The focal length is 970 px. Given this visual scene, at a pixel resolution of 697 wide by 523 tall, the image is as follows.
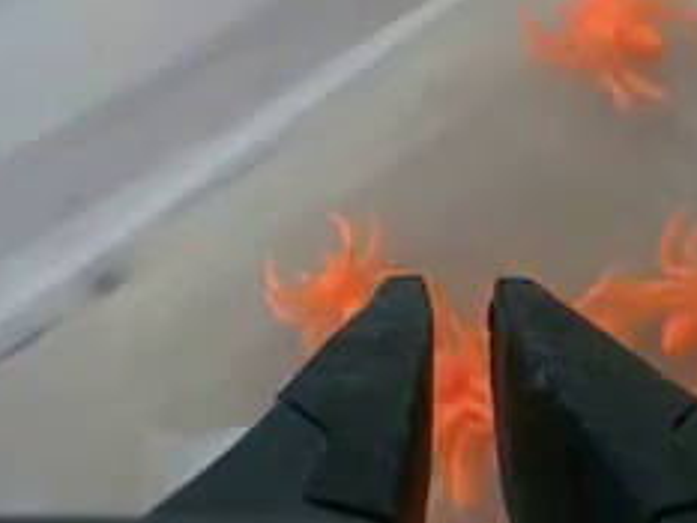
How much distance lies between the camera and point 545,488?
0.08 m

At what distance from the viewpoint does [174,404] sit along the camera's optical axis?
0.19 metres

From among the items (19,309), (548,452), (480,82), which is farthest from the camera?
(19,309)

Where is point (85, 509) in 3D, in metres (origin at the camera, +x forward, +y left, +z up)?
(0.195, 0.051, -0.048)

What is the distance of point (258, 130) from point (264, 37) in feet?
0.07

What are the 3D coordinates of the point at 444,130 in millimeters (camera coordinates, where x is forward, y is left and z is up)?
(186, -19, 26)

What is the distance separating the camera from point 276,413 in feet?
0.24

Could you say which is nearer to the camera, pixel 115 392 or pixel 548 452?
pixel 548 452

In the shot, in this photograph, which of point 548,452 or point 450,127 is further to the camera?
point 450,127

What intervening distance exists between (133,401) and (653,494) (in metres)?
0.15

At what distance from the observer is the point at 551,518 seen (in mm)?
82

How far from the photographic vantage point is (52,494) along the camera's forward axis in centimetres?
19.7

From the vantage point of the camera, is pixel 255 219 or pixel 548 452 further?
pixel 255 219

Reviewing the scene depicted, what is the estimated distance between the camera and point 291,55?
0.20 metres

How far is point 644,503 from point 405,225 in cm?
12.5

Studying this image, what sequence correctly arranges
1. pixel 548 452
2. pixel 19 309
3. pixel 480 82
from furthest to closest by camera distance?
pixel 19 309, pixel 480 82, pixel 548 452

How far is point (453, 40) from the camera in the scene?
188 millimetres

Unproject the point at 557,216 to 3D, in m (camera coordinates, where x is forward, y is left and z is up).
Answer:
(0.178, -0.039, 0.008)

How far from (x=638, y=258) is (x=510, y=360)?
0.298ft

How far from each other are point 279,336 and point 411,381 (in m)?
0.11

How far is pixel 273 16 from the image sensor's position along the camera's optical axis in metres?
0.20

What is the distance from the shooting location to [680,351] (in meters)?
0.17

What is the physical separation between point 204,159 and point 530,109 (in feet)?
0.22
